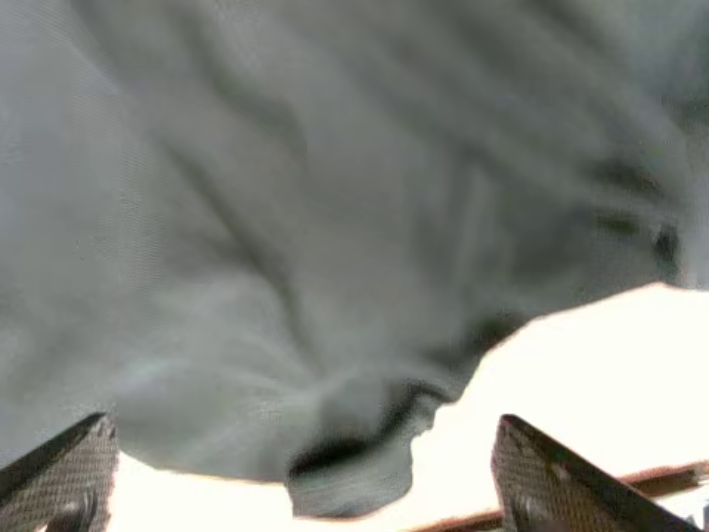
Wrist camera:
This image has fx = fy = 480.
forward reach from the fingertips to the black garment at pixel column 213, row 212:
5 in
